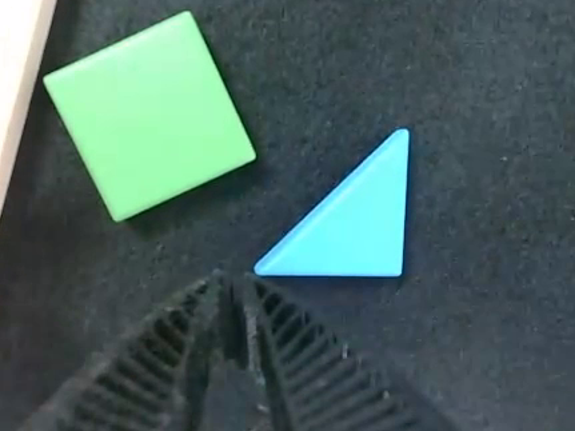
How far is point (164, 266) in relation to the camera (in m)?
0.146

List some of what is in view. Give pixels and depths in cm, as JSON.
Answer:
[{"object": "green square", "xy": [148, 115], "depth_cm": 13.1}, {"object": "light blue triangle", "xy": [352, 216], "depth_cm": 13.8}]

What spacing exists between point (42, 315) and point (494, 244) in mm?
111

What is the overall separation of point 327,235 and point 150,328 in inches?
1.94

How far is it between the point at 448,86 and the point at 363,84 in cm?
2.0

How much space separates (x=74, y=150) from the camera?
0.461 ft

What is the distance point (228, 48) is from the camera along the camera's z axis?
140 millimetres

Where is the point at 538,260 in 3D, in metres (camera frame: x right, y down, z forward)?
(0.062, 0.011, 0.152)

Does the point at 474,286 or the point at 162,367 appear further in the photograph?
the point at 474,286

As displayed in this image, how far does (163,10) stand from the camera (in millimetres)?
138

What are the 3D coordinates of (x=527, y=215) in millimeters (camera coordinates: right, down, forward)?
(59, 0, 150)

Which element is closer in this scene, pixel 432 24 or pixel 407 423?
pixel 407 423

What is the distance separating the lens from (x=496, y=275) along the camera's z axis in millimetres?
152

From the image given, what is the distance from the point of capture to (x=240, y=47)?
0.140 m

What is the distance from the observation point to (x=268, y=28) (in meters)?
0.140

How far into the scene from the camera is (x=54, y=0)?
0.436 ft

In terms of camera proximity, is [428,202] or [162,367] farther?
[428,202]
